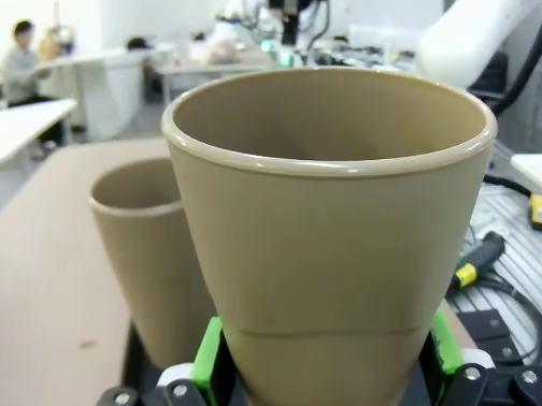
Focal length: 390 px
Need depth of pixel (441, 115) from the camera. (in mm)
~99 mm.

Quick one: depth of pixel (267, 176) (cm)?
~6.2 cm.

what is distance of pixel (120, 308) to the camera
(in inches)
~14.6 in.

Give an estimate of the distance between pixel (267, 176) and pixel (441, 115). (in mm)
~63 mm.

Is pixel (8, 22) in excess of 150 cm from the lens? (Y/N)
Y.

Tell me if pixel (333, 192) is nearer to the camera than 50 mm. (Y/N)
N.

